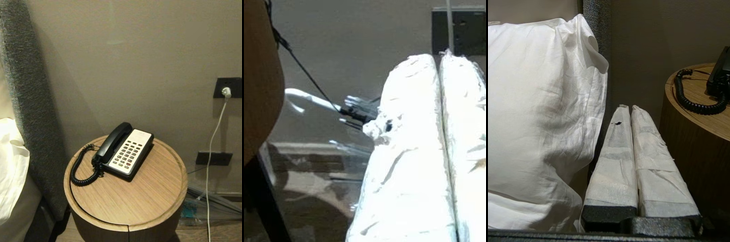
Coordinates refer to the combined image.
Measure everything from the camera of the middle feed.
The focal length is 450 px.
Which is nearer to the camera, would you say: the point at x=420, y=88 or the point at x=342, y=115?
The point at x=420, y=88.
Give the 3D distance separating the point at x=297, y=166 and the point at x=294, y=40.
13.1 in.
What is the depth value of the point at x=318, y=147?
40.5 in.
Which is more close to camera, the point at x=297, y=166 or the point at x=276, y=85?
The point at x=276, y=85.
